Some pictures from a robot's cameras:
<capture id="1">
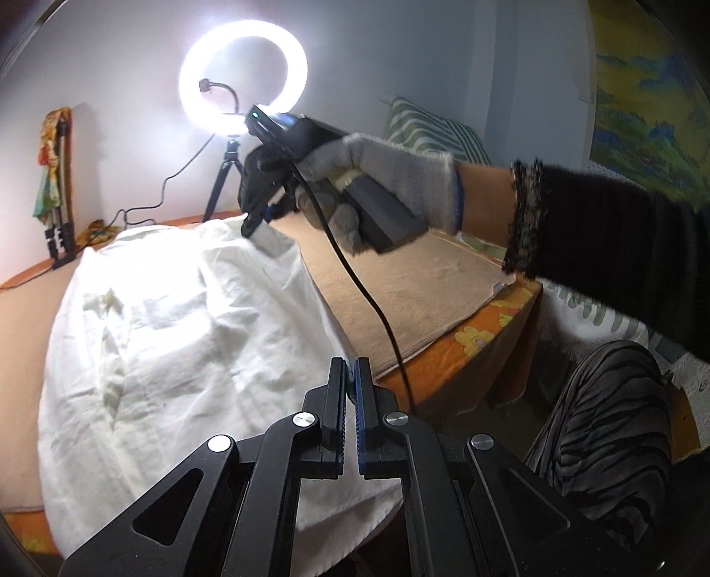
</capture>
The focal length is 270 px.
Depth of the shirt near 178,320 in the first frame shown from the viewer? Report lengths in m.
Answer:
about 0.249 meters
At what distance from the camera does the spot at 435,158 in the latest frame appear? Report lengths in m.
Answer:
about 0.178 meters
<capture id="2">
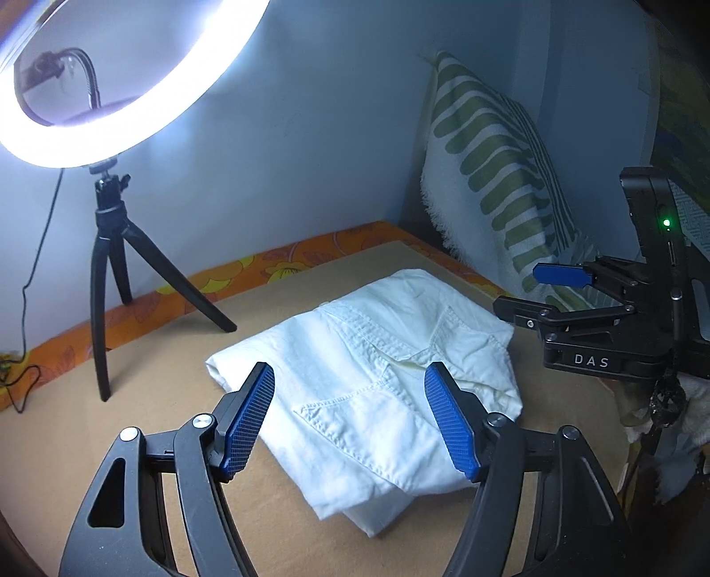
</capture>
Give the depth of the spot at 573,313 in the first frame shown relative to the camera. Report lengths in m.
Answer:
about 0.466 meters
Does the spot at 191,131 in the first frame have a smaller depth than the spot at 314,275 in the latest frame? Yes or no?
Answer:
no
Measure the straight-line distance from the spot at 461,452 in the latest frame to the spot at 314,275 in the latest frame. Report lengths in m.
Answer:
about 0.321 meters
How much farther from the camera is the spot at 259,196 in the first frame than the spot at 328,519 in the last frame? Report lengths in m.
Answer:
0.118 meters
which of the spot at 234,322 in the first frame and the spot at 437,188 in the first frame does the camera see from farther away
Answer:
the spot at 234,322 in the first frame
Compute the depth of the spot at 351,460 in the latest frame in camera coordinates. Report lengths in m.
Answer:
about 0.142 meters
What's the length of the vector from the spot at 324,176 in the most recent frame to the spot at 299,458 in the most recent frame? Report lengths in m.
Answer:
about 0.395 meters
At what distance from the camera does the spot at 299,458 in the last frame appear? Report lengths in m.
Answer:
about 0.140 meters
